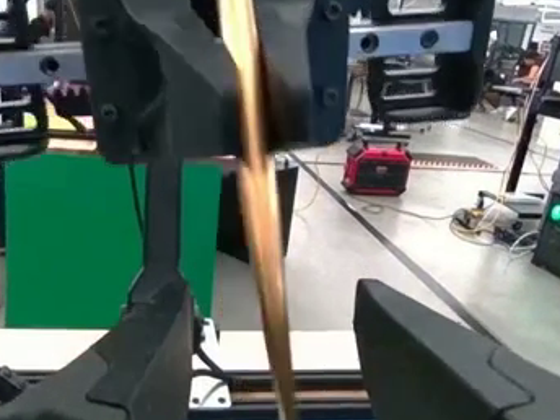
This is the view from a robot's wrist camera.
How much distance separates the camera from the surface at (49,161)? Looks like 63.2 inches.
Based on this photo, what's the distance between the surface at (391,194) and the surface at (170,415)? They're about 199.2 inches apart.
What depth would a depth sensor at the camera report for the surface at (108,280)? Looks like 69.2 inches.
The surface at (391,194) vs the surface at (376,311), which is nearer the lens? The surface at (376,311) sits closer.
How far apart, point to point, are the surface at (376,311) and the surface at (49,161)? roughly 66.6 inches
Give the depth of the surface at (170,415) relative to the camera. It's about 3.2 inches away.
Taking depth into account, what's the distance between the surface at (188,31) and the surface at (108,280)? I'd say 68.3 inches.
